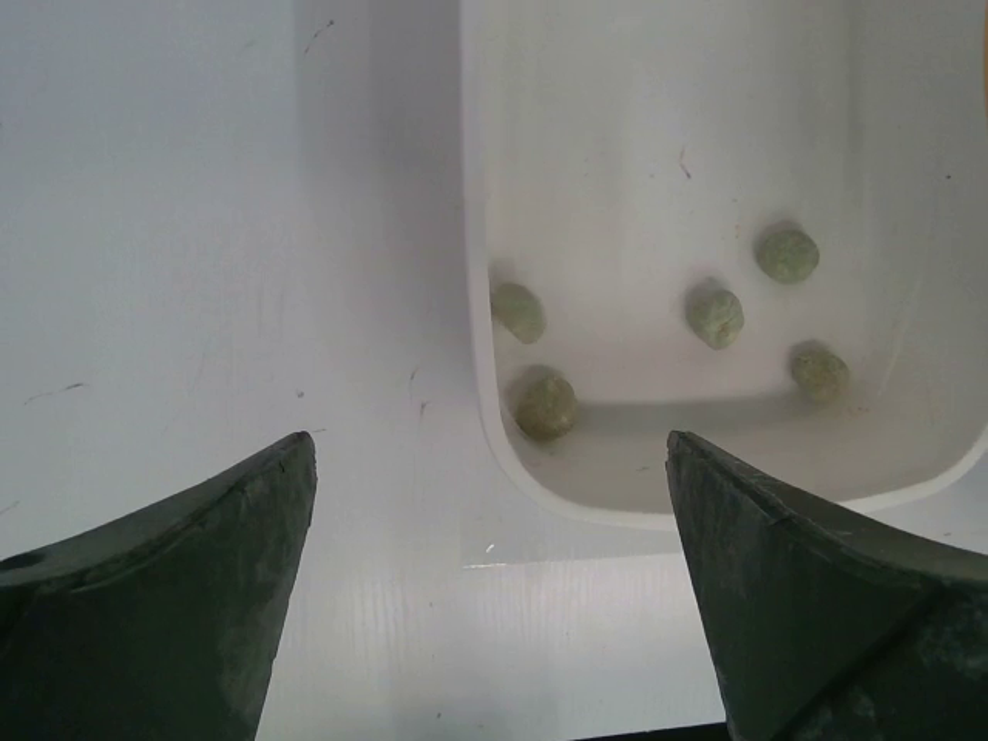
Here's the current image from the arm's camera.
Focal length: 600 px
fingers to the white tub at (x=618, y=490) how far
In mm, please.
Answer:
167 mm.
